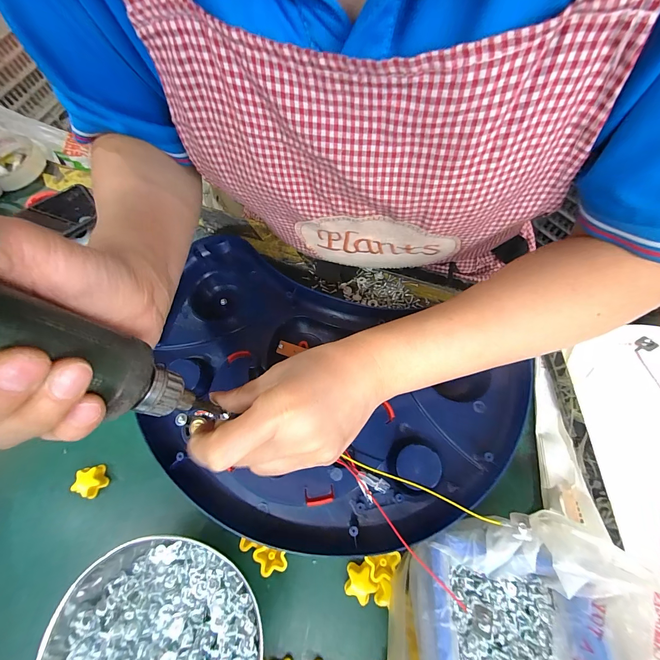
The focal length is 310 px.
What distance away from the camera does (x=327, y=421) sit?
0.17 meters

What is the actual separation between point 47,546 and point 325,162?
0.38 metres

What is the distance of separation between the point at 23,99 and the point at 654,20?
156.5 cm

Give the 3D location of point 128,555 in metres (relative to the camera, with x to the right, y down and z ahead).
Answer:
(-0.149, 0.167, 0.229)

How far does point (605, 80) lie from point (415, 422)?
22.7 centimetres

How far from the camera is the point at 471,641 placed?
200mm

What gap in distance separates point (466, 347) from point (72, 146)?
3.389 feet

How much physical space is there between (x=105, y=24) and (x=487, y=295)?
281mm

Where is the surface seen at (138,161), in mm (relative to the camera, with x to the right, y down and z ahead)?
(-150, -131, 241)

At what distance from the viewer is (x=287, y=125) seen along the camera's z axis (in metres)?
0.17

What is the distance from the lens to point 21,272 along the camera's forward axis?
0.405 ft

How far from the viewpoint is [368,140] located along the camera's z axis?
0.16 metres

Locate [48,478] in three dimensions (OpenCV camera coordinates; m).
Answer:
(-0.254, 0.134, 0.279)

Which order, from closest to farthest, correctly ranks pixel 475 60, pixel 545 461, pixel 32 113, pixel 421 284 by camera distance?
pixel 475 60 → pixel 545 461 → pixel 421 284 → pixel 32 113

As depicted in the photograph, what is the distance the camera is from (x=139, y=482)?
0.28m

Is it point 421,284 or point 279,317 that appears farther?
point 421,284

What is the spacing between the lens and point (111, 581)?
0.22 m

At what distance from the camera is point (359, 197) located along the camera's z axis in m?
0.19

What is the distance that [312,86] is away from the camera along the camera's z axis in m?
0.15

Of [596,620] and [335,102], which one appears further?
[596,620]

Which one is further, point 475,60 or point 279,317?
point 279,317

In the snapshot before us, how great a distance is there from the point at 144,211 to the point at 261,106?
111mm

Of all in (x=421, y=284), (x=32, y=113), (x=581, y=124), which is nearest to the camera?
(x=581, y=124)
